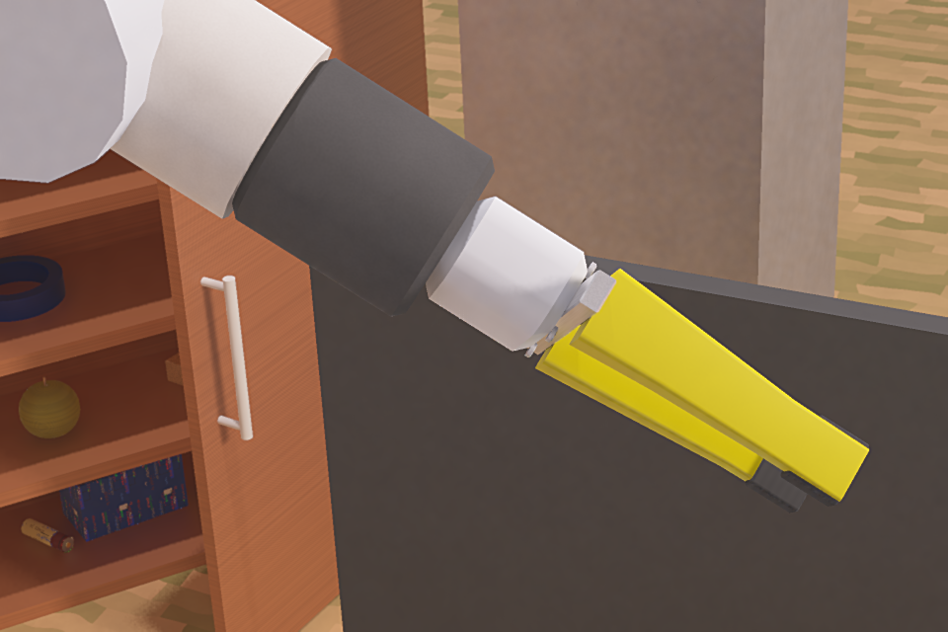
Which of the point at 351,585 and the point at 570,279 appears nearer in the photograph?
the point at 570,279

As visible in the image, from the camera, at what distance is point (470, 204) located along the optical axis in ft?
1.828

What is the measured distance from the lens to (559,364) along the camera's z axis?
59.9 cm

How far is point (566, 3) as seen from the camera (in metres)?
1.731

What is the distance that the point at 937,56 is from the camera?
3420mm

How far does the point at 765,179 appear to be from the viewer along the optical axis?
68.52 inches

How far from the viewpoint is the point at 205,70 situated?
54.8cm

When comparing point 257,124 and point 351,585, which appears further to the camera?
point 351,585

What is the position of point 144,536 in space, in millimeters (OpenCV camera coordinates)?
(-365, 245, 2228)

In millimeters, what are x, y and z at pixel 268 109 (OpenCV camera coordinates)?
(-56, -56, 549)

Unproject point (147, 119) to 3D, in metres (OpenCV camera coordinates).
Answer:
(-0.090, -0.054, 0.552)

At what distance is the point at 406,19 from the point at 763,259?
46.6cm

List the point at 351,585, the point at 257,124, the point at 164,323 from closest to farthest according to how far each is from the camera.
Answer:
the point at 257,124
the point at 351,585
the point at 164,323

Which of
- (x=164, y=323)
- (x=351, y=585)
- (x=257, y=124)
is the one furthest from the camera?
(x=164, y=323)

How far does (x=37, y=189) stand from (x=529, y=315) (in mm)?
1504

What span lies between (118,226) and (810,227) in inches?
30.22

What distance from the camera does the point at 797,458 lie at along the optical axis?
0.560m

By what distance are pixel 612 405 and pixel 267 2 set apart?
1.259m

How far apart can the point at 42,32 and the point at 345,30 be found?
4.597 ft

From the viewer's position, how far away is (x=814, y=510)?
121.3cm

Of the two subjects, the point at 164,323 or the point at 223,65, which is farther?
the point at 164,323

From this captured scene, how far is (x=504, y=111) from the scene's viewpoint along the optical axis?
1808mm

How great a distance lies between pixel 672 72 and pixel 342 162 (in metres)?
1.195
